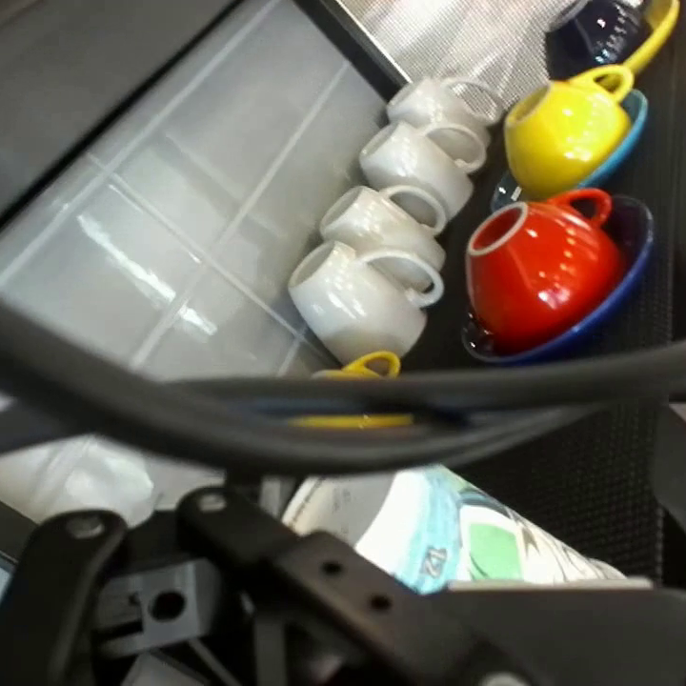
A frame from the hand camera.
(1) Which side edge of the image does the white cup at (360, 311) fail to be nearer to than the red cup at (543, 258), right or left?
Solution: right
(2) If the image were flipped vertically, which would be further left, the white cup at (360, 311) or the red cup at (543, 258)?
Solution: the white cup
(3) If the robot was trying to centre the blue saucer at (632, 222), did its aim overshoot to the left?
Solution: yes
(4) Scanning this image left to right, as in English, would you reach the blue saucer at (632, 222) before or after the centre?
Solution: after
